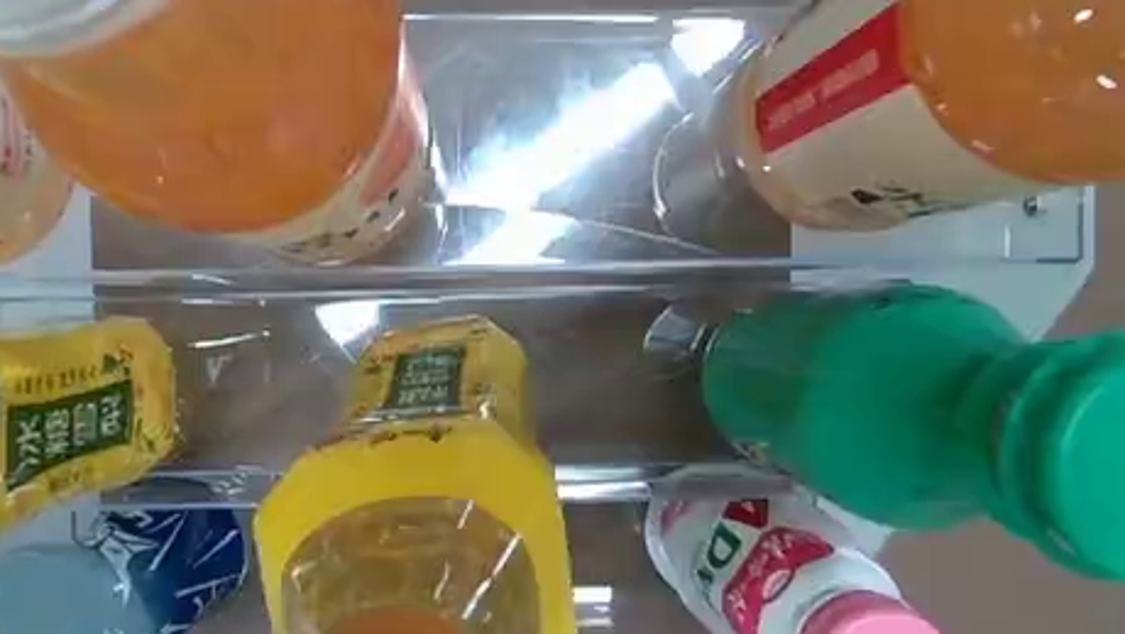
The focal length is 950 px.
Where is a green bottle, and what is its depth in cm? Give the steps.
Location: (901, 397)
Opposite edges: (958, 523), (1002, 320)
Apparent size = sqrt((1002 - 958)**2 + (523 - 320)**2) = 208 px
True size ~ 4.9 cm
Distance from the camera = focal length * true size / apparent size = 950 * 4.9 / 208 = 22.4 cm
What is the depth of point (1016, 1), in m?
0.144
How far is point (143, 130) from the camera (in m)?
0.120
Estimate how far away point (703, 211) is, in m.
0.263
